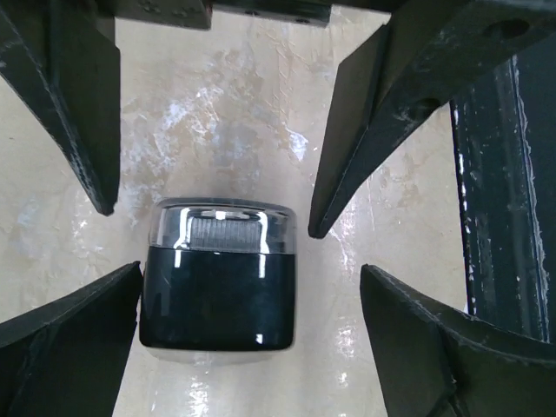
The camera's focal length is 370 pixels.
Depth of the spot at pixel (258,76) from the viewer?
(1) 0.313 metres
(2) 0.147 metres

(1) 0.313 metres

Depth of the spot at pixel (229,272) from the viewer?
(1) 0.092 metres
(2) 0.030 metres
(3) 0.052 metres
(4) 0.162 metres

(1) 0.092 metres

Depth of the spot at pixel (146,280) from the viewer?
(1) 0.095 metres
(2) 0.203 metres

(1) 0.095 metres

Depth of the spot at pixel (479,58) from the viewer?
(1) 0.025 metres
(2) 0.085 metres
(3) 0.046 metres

(2) 0.085 metres

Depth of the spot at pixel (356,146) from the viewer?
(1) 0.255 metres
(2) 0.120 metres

(2) 0.120 metres

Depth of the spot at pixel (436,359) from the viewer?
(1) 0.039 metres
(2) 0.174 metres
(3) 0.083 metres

(3) 0.083 metres

